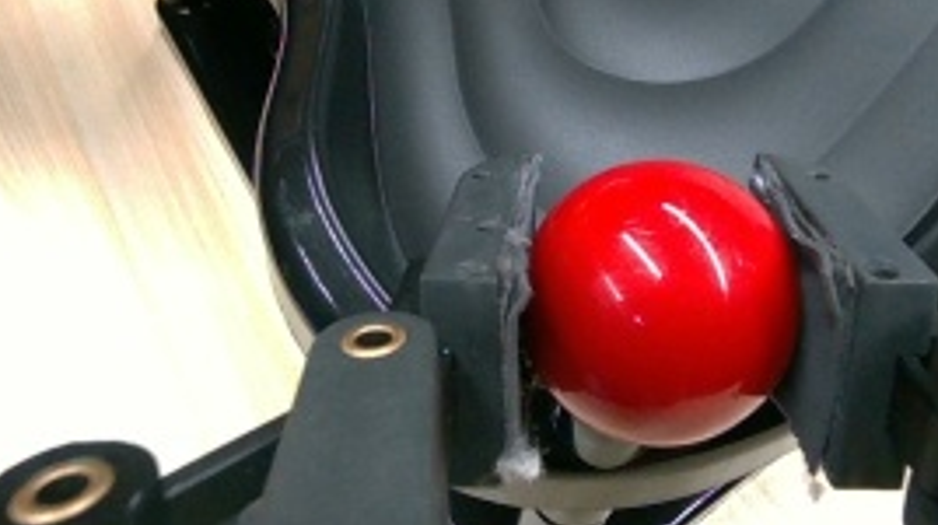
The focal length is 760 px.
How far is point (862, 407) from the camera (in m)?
0.075
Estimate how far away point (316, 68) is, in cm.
14.2
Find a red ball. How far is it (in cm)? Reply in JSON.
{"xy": [663, 257], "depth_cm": 8.0}
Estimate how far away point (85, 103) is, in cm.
27.0
